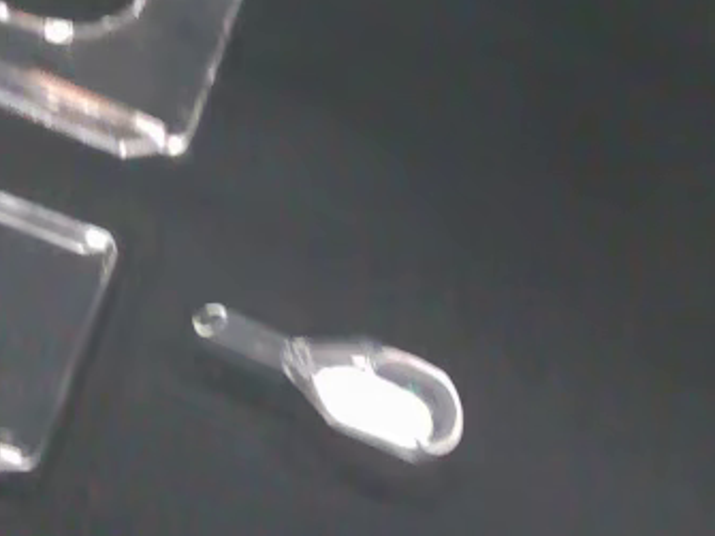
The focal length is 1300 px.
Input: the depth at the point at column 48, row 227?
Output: 477 millimeters or so.
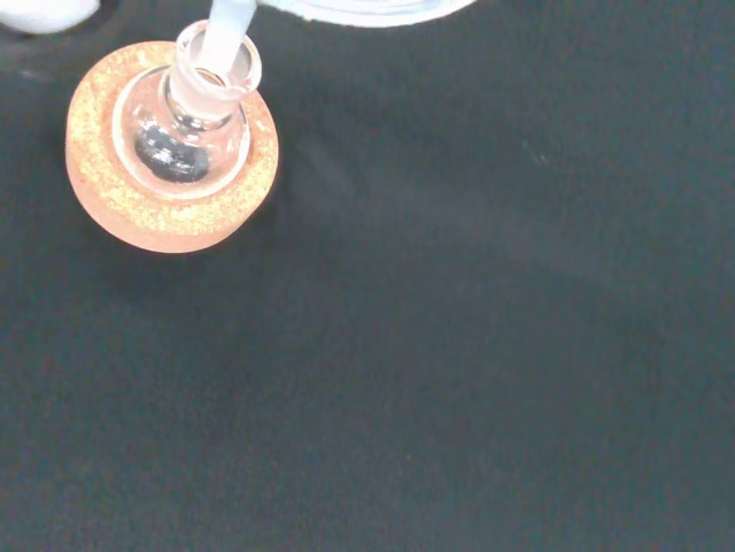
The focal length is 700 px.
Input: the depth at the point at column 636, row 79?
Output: 422 millimeters or so.
